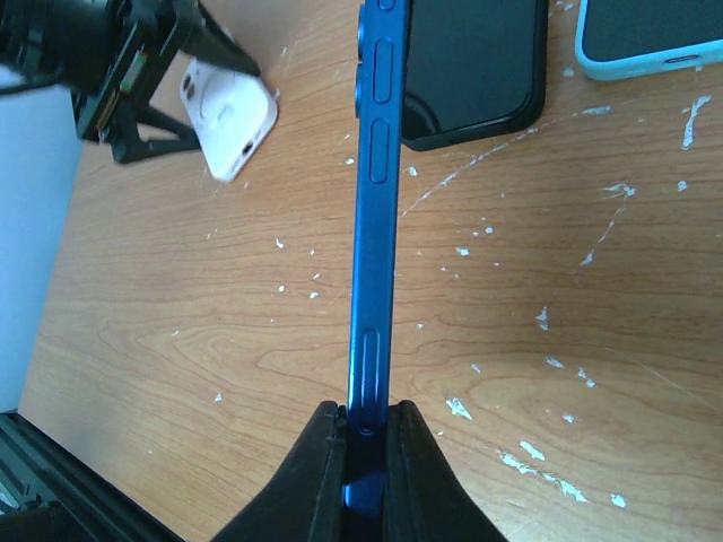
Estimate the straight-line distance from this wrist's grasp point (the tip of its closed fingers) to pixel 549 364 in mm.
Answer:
108

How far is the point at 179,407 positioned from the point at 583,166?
31.1cm

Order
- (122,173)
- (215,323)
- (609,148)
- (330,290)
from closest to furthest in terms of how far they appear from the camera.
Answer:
(609,148)
(330,290)
(215,323)
(122,173)

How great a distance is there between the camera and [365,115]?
0.08m

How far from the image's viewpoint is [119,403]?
0.39m

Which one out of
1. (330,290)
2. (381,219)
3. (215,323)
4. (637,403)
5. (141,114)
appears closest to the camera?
(381,219)

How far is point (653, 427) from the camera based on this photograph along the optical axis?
15.0 cm

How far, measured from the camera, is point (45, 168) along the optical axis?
2.103 ft

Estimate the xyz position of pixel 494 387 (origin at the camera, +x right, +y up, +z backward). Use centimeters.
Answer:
(5.6, -5.0, -18.7)

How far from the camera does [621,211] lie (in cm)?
17.0

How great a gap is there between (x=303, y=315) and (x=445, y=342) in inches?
3.83

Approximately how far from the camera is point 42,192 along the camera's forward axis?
25.16 inches

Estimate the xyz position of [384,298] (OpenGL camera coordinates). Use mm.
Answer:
(4, -5, -79)

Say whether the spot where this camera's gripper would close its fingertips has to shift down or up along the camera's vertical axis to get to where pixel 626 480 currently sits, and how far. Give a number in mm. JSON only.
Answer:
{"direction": "down", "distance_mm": 41}

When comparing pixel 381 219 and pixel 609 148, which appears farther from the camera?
pixel 609 148

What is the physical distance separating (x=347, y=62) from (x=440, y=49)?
83mm

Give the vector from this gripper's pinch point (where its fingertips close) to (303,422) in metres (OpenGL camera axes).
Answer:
(-0.034, -0.055, -0.155)

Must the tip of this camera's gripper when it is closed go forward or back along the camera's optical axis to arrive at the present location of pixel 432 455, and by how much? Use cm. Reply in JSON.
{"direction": "back", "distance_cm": 2.6}

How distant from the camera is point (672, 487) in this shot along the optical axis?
14.3 cm

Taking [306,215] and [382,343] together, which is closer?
[382,343]

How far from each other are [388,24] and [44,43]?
261 millimetres

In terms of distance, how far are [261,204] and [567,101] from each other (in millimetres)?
207

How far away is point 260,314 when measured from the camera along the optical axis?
0.961 feet

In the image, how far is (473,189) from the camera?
21.2cm

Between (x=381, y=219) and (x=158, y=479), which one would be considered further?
(x=158, y=479)

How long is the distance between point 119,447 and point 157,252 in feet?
0.56

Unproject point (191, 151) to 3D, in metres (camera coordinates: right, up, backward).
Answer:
(-0.142, 0.098, -0.370)
